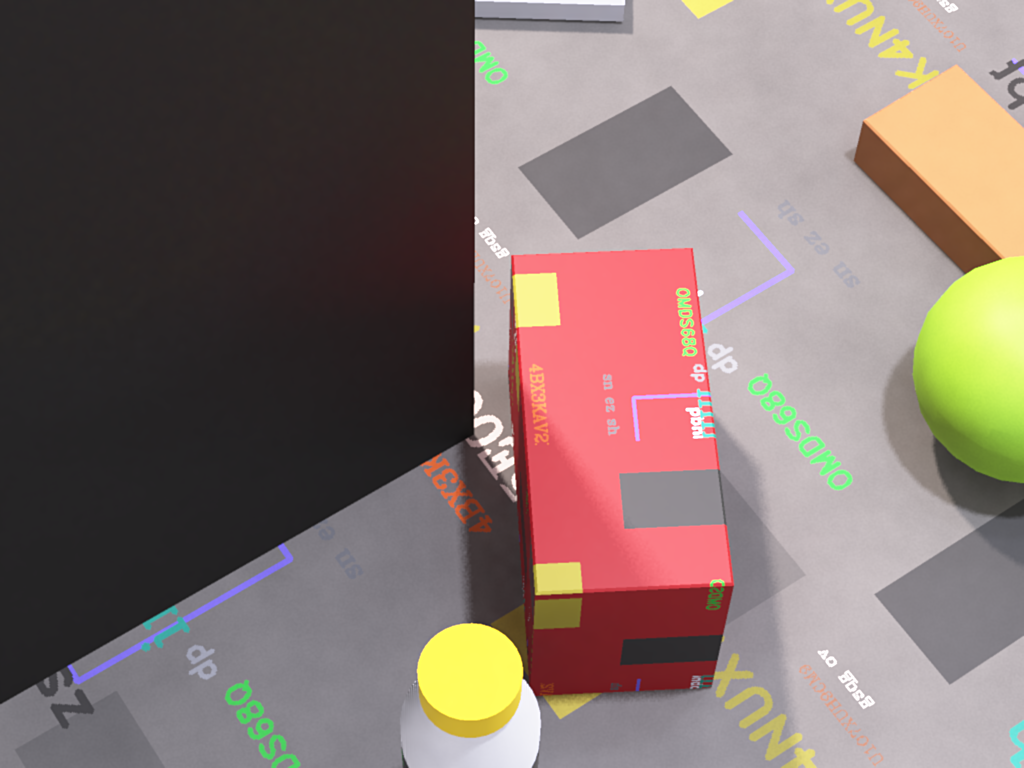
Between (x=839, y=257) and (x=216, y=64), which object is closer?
(x=216, y=64)

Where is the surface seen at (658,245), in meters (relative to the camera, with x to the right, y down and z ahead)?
(0.056, -0.053, 0.870)

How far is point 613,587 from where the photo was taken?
70.5 cm

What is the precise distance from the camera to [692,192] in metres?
0.88

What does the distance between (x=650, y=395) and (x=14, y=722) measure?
240 millimetres

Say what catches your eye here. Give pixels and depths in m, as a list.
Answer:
- bottle (470, 704): 0.643 m

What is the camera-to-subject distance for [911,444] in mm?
826

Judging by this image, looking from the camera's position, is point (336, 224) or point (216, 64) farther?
point (336, 224)

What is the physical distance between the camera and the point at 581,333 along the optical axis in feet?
2.47

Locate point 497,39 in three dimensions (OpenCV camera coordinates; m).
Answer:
(-0.006, -0.140, 0.922)

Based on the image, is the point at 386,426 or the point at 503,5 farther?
the point at 503,5

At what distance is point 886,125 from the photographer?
868 millimetres

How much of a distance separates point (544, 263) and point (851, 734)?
0.622ft

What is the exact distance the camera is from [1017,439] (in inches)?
30.26

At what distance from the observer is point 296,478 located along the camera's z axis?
0.77 meters

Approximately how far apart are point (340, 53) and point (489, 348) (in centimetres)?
25.3

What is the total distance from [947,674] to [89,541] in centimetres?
29.3

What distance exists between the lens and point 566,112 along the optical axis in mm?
903
